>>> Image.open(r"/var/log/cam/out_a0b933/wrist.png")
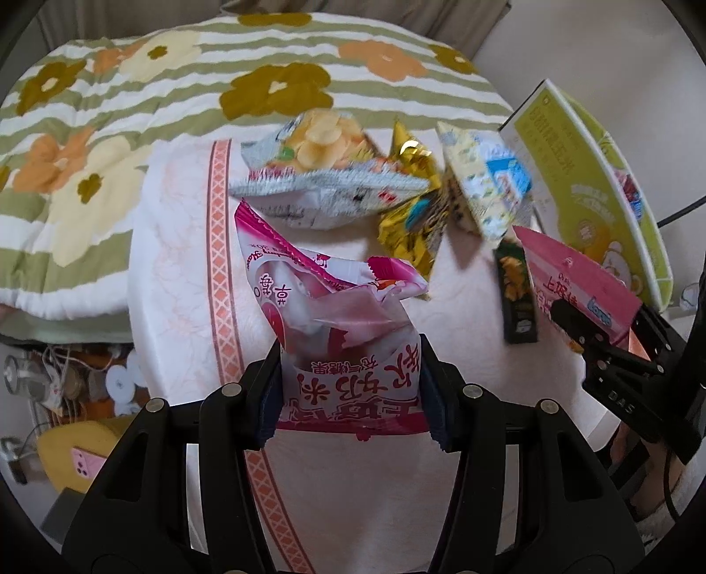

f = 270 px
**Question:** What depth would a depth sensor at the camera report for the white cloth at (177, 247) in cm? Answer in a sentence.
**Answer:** From the viewpoint of this photo, the white cloth at (177, 247) is 16.8 cm away.

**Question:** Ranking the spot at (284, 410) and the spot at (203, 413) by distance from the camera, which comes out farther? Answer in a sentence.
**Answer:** Comparing the spot at (284, 410) with the spot at (203, 413), the object at greater depth is the spot at (284, 410).

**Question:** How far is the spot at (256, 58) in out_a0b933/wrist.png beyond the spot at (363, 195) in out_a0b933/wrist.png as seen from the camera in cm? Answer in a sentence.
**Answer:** Compared with the spot at (363, 195) in out_a0b933/wrist.png, the spot at (256, 58) in out_a0b933/wrist.png is farther from the lens by 38.4 cm.

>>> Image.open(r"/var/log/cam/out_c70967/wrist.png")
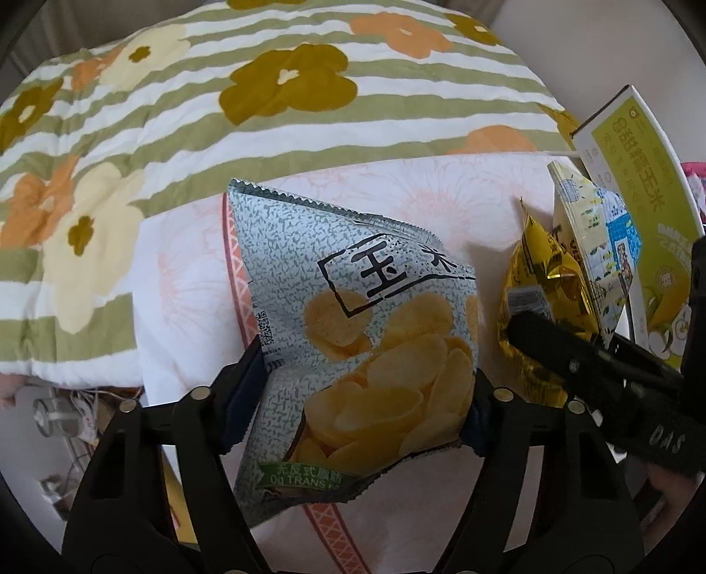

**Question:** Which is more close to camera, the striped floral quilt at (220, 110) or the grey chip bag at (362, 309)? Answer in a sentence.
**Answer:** Of the striped floral quilt at (220, 110) and the grey chip bag at (362, 309), the one in front from the camera's view is the grey chip bag.

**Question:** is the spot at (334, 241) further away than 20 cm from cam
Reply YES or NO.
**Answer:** NO

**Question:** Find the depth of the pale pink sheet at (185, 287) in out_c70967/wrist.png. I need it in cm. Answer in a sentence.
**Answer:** The range from the camera to the pale pink sheet at (185, 287) in out_c70967/wrist.png is 12.6 cm.

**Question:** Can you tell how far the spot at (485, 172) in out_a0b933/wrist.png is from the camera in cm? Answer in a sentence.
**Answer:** The range from the camera to the spot at (485, 172) in out_a0b933/wrist.png is 19.4 cm.

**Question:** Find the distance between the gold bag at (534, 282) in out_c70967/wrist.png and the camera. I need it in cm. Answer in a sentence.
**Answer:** The depth of the gold bag at (534, 282) in out_c70967/wrist.png is 10.6 cm.

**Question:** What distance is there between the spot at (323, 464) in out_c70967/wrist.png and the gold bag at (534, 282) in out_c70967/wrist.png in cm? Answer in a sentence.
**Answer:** distance from the spot at (323, 464) in out_c70967/wrist.png to the gold bag at (534, 282) in out_c70967/wrist.png is roughly 11.3 cm

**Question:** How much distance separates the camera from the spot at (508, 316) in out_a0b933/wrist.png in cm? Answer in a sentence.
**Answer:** The z-distance from the camera to the spot at (508, 316) in out_a0b933/wrist.png is 21.9 cm.

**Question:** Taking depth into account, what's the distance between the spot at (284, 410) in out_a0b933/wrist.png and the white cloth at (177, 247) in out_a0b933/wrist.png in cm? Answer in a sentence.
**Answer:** The direct distance between the spot at (284, 410) in out_a0b933/wrist.png and the white cloth at (177, 247) in out_a0b933/wrist.png works out to 14.6 cm.

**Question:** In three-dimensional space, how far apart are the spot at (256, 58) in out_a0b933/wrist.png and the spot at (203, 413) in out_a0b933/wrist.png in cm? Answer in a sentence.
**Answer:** Taking depth into account, the spot at (256, 58) in out_a0b933/wrist.png and the spot at (203, 413) in out_a0b933/wrist.png are 81.9 cm apart.

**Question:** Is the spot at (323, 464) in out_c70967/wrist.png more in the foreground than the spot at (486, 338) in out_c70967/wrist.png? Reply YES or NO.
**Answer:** YES

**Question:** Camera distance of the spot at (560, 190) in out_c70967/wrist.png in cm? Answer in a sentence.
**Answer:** The spot at (560, 190) in out_c70967/wrist.png lies at roughly 12.8 cm from the camera.

